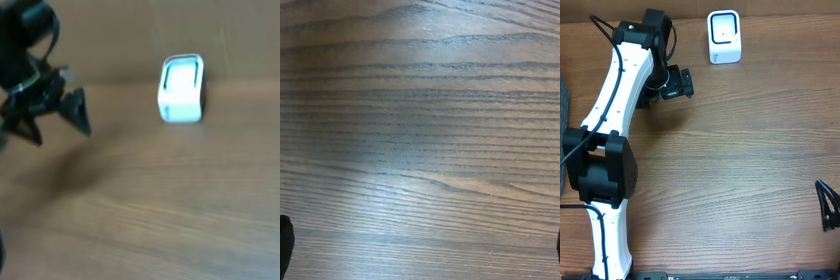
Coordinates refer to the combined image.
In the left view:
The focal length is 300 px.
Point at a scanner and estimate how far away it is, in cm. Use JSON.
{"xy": [182, 88], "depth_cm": 61.8}
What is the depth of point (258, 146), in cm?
52.9
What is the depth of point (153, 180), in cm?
53.6
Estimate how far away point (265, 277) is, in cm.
36.3
